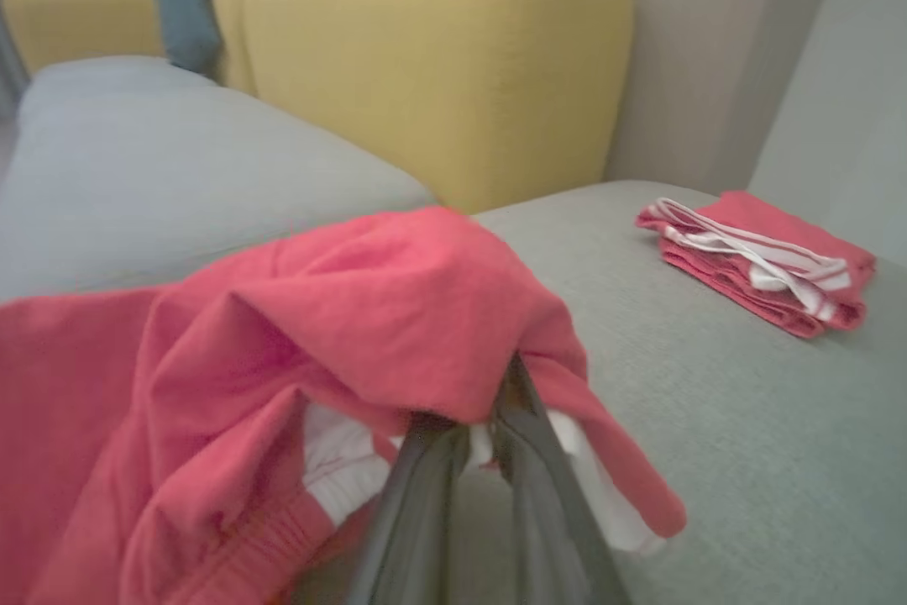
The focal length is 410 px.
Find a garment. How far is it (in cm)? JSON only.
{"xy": [757, 253], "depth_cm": 33.9}
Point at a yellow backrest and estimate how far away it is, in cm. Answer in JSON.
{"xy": [469, 86], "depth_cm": 56.9}
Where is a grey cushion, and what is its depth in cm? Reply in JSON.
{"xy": [166, 173], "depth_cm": 53.8}
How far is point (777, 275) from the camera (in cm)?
32.2
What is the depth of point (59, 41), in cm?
171.3
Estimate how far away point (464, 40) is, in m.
0.547
